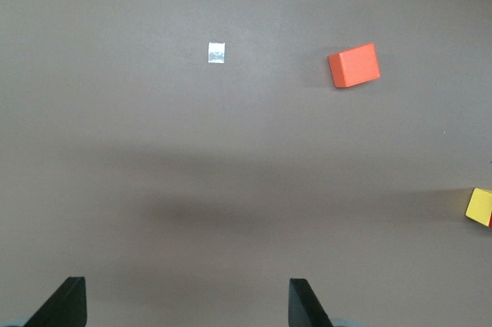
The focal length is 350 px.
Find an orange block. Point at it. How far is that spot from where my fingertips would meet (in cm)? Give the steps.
Where the fingertips would meet: at (188, 286), depth: about 16.4 cm
Orange block: at (354, 67), depth: about 47.0 cm
Forward = object depth - fingertip depth = 47.0 - 16.4 = 30.6 cm
Right of the fingertips: about 20.8 cm
Down from the fingertips: about -18.4 cm
Distance = sqrt(forward^2 + right^2 + down^2) = sqrt(30.6^2 + 20.8^2 + (-18.4)^2) = 41.3 cm
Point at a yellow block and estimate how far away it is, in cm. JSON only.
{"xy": [479, 210], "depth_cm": 53.6}
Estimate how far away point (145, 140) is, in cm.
54.6
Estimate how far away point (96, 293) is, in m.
0.59
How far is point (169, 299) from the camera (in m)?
0.59
